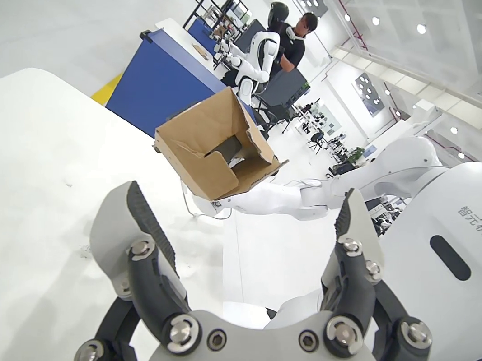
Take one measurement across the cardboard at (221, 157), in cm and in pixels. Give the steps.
Actual span ≈ 9.1 cm
Endpoints: (187, 109), (246, 191)
Span in the image = √((246 − 187)² + (191 − 109)²) = 101 px
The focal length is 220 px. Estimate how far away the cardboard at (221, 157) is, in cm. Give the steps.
Distance from the camera = focal length × actual span / span in the image = 220 × 9.1 / 101 = 19.8 cm
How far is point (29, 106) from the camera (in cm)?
40.9
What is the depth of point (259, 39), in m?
2.099
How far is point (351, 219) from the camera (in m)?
0.102
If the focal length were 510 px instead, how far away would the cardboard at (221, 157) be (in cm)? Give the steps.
Distance from the camera = focal length × actual span / span in the image = 510 × 9.1 / 101 = 46.0 cm
